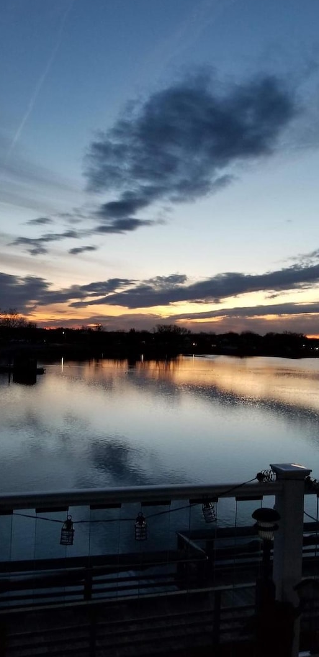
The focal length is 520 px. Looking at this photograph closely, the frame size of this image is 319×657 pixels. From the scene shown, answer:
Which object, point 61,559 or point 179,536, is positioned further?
point 179,536

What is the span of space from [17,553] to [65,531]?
686 centimetres

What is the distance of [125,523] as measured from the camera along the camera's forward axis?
12921 millimetres

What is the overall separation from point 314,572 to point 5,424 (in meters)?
37.3

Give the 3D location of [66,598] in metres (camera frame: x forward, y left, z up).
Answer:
(5.93, 1.08, -3.12)

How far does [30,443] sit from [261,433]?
16.6 m

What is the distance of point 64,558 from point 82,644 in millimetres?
1049

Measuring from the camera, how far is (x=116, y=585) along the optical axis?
655cm

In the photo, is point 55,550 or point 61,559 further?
point 55,550

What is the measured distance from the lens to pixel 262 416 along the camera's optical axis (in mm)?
45529

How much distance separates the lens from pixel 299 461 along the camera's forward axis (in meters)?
28.2

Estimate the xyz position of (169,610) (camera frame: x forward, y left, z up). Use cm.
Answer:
(598, -11, -332)

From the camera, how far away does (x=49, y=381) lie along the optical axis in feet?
249

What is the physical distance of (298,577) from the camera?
11.0 feet

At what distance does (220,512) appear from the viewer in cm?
1754

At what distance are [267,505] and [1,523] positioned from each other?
8.59 metres

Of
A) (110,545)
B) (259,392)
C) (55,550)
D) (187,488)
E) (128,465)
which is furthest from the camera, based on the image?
(259,392)

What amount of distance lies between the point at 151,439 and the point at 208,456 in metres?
6.48

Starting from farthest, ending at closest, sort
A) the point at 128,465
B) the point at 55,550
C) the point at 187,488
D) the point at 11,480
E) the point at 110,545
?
the point at 128,465
the point at 11,480
the point at 55,550
the point at 110,545
the point at 187,488

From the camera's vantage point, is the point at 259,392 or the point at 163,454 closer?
the point at 163,454

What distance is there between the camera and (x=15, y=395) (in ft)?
191

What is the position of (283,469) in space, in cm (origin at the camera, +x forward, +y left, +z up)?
(329, -80, -91)

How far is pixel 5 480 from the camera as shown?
23.6m
